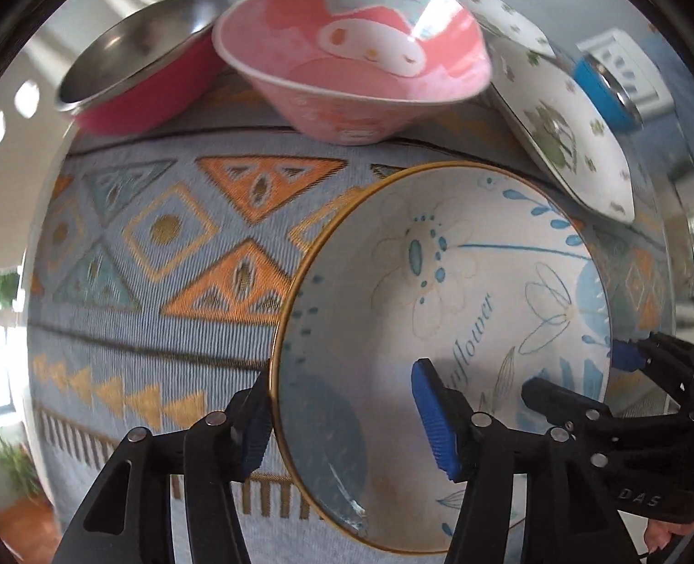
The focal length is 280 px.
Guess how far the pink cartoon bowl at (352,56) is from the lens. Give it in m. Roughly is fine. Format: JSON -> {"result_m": 0.17}
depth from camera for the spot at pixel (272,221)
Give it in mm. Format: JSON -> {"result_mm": 143}
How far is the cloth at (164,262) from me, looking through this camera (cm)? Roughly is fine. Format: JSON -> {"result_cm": 13}
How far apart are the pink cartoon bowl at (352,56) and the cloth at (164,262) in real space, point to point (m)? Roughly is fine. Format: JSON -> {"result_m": 0.20}
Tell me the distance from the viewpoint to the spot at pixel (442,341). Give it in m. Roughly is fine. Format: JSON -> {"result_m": 0.14}
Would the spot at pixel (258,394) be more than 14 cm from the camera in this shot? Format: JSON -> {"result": false}
